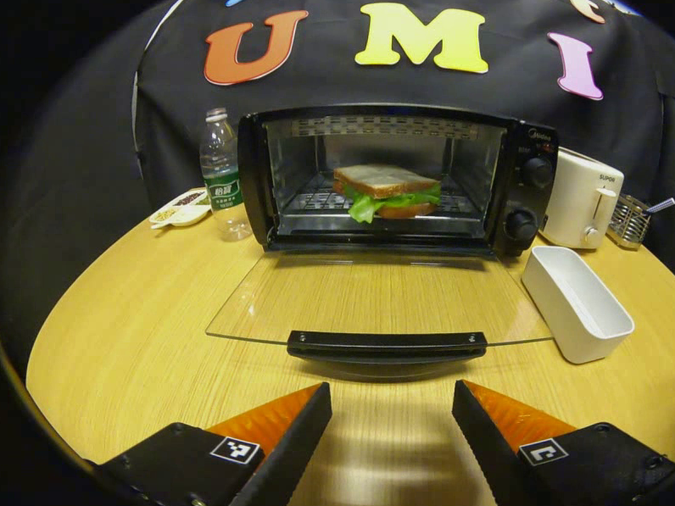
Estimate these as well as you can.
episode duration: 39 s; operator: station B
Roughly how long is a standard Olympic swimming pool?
50 metres
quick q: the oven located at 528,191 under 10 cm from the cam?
No.
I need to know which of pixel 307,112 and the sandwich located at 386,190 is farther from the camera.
The sandwich located at 386,190 is more distant.
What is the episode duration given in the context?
39 s
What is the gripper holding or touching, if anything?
nothing
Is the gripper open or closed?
The gripper is open.
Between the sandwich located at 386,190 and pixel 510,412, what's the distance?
Close to 25.0 cm.
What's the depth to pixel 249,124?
Around 23.5 cm.
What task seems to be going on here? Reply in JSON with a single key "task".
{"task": "putting a sandwich in or taking it out of a toaster oven"}
